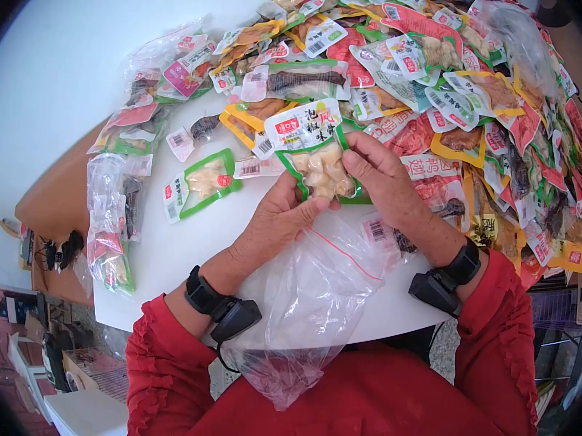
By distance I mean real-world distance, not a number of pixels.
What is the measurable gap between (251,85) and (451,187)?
0.34 meters

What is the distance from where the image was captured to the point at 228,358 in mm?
258

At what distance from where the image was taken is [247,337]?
0.26 metres

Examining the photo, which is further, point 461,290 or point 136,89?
point 136,89

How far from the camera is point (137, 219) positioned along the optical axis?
0.33 m

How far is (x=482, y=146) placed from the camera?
8.52 inches

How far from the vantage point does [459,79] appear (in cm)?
19.3

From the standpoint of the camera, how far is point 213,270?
236mm

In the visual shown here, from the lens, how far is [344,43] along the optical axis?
294 millimetres

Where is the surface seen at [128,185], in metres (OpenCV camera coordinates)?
(-0.297, -0.059, 0.325)

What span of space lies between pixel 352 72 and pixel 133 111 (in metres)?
0.43

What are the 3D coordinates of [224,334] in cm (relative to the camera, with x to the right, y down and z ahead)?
(-8.2, 14.2, 23.8)

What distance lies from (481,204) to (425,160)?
11.2 centimetres

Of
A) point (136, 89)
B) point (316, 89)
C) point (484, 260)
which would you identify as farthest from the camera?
point (136, 89)

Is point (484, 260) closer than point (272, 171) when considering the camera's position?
Yes

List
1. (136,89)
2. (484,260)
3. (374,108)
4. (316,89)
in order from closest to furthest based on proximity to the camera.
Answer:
(484,260) → (374,108) → (316,89) → (136,89)

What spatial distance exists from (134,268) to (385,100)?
0.49m

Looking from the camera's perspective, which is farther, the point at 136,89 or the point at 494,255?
the point at 136,89

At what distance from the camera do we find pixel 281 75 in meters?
0.29

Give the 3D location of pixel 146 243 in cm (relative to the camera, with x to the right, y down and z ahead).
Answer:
(-24.8, 4.3, 32.3)

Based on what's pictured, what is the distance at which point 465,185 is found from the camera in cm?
24.7

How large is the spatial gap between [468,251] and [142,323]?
0.40 metres

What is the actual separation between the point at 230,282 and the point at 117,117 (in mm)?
437
